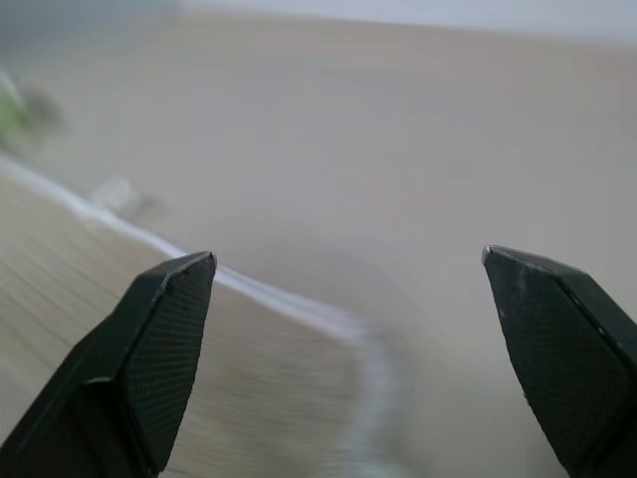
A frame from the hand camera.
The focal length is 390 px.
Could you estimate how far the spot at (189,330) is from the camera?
That's 8.4 centimetres.
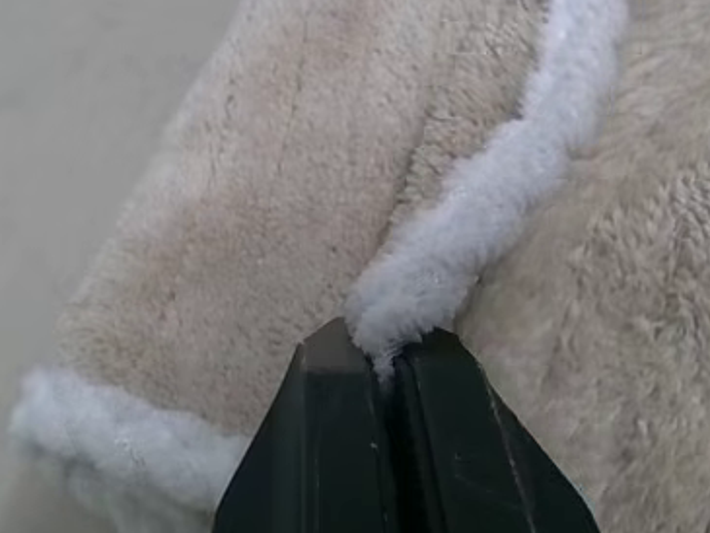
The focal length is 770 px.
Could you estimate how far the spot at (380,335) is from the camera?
That's 8.3 centimetres.
